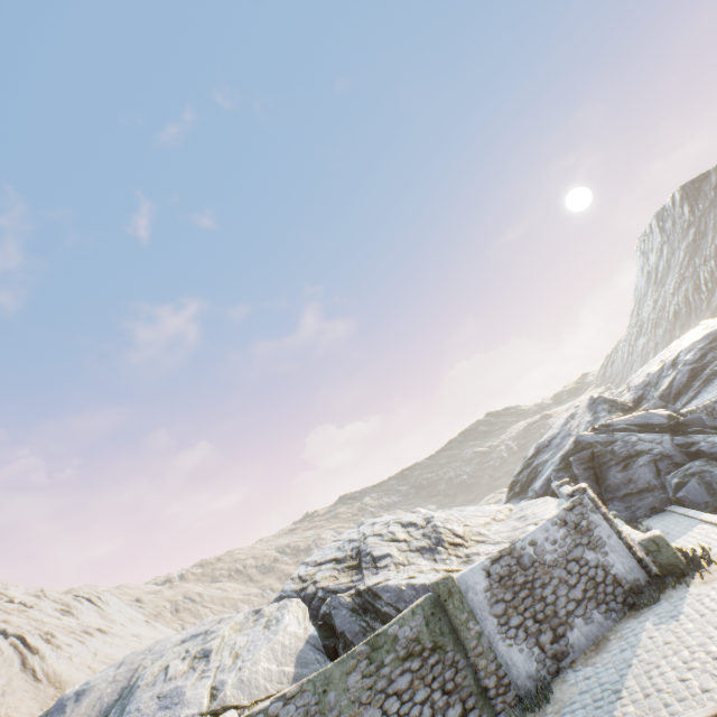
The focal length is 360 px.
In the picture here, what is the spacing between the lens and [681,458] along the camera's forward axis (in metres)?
17.3

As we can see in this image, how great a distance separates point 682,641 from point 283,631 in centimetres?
1084

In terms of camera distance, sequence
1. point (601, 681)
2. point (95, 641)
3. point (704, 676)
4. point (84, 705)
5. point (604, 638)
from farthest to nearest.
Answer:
point (95, 641) > point (84, 705) > point (604, 638) > point (601, 681) > point (704, 676)

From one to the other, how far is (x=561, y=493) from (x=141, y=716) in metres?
17.2

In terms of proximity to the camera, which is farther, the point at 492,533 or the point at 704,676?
the point at 492,533

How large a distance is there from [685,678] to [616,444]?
15.0m

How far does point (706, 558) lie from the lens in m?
10.6

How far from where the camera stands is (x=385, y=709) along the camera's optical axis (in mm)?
8570

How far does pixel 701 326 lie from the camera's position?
29.3 metres

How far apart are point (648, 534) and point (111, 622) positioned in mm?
71874

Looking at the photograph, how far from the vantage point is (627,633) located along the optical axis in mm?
9359

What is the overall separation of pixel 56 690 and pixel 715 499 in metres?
42.0

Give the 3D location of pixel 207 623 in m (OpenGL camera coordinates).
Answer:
(-6.13, -10.77, -14.58)

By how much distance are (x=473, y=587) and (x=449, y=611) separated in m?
0.99

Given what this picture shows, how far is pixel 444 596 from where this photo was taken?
32.3 ft

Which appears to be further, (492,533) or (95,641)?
(95,641)

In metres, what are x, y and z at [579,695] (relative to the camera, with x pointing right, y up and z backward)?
(5.02, -7.64, -8.14)

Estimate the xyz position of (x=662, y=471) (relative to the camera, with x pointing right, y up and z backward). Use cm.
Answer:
(1479, -548, -1744)

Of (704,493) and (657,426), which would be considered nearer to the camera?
(704,493)

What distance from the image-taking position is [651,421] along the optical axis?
19922 millimetres

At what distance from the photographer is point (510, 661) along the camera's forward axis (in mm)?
9367

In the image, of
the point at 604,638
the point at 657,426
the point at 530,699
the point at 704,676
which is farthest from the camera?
the point at 657,426

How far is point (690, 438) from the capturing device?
1803 cm
